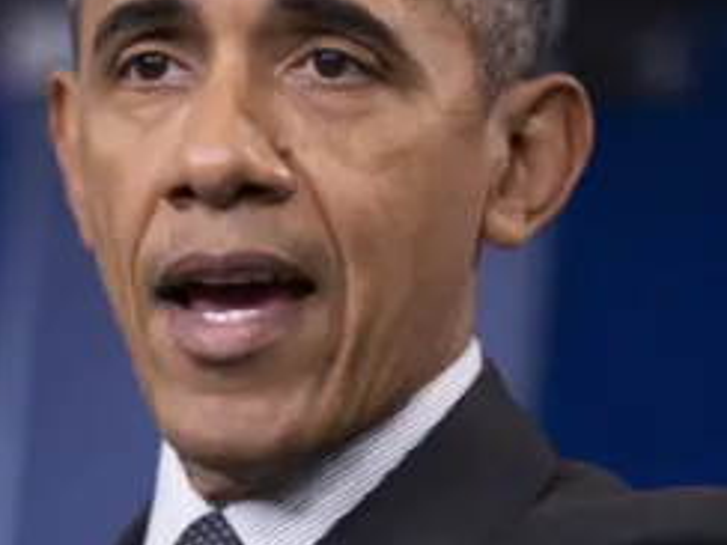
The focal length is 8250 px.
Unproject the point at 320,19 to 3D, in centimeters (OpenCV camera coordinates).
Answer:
(-2, -13, 413)

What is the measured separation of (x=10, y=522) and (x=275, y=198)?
27.2 ft

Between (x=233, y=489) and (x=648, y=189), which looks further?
(x=648, y=189)

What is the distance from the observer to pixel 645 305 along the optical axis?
39.3ft

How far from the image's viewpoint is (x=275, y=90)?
4.13 metres

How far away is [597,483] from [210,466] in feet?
0.66

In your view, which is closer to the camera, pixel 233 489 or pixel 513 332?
pixel 233 489

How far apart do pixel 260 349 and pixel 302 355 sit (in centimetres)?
2

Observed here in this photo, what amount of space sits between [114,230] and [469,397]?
0.20 m

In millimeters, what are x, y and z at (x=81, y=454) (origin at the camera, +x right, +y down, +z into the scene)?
(-421, 272, 12327)

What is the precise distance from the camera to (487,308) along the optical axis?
11.9 m

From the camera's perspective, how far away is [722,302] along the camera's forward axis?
12.0m

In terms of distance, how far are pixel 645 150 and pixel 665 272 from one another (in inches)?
9.9

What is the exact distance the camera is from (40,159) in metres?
12.9

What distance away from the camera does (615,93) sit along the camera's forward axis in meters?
12.2

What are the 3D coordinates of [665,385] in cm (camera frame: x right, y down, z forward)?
(44, 16, 1191)

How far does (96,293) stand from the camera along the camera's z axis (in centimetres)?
1252

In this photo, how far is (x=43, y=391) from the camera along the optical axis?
12490mm

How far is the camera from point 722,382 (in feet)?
38.9

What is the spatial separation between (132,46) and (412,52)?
0.49 feet

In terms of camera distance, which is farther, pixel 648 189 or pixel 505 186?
pixel 648 189
